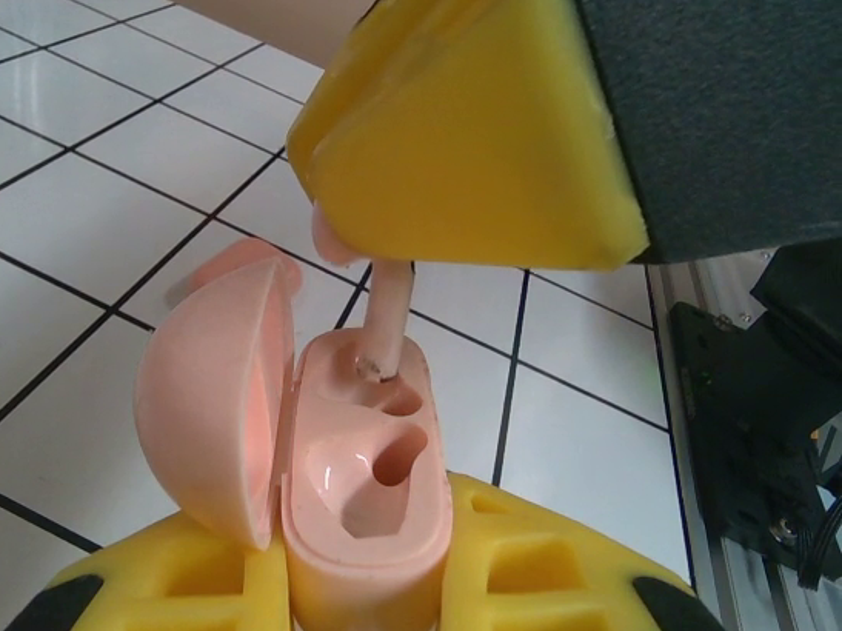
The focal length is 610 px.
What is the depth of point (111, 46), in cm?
49.6
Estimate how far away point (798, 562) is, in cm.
29.7
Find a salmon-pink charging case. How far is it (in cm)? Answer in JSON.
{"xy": [237, 428], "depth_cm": 6.1}
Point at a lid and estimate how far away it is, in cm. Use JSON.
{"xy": [214, 377], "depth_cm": 6.5}
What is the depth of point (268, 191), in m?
0.409
